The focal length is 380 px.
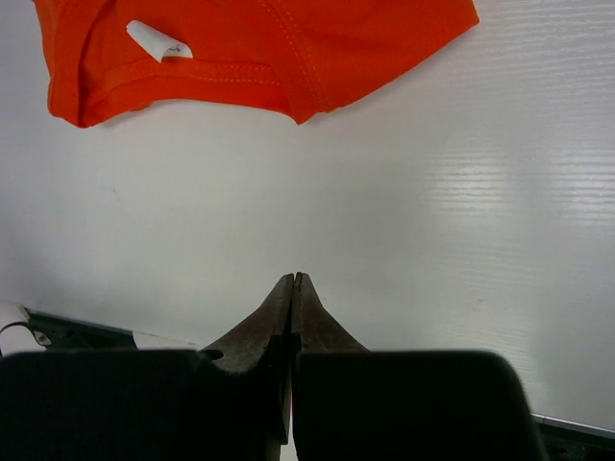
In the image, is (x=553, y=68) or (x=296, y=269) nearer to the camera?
(x=553, y=68)

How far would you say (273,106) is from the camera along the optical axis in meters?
0.224

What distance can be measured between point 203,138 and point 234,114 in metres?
0.035

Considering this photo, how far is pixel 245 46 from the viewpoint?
0.668ft

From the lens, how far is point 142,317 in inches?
17.00

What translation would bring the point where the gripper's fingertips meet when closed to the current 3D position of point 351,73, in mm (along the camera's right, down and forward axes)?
(27, -102, 46)

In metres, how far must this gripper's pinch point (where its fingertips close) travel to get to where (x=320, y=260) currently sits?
0.153

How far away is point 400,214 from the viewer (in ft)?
0.846

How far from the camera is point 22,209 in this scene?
403 millimetres

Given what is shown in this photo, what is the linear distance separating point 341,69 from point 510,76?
8.9 cm

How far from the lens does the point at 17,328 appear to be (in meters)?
0.558

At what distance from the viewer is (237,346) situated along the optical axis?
80 mm

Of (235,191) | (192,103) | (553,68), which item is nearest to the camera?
(553,68)

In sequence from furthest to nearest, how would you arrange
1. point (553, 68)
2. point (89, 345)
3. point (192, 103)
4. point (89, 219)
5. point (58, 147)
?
point (89, 345), point (89, 219), point (58, 147), point (192, 103), point (553, 68)

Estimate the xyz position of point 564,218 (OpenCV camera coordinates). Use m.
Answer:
(0.151, -0.009, 0.223)

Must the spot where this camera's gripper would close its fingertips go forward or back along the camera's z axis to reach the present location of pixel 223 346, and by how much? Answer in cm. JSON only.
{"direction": "back", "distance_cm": 6.8}

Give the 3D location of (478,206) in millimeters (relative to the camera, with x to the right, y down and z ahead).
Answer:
(106, -17, 237)

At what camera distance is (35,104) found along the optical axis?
0.319 m

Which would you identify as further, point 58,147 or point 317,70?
point 58,147

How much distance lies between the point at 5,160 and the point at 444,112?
1.340 ft

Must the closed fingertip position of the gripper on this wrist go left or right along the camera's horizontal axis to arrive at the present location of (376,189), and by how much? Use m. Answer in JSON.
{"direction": "right", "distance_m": 0.050}

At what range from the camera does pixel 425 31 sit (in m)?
0.185

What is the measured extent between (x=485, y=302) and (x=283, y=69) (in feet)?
0.679

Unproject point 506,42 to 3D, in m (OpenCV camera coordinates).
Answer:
(0.100, -0.096, 0.190)

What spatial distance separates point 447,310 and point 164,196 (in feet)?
0.810

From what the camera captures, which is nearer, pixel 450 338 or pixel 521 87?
pixel 521 87

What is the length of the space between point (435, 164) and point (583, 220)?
0.091m
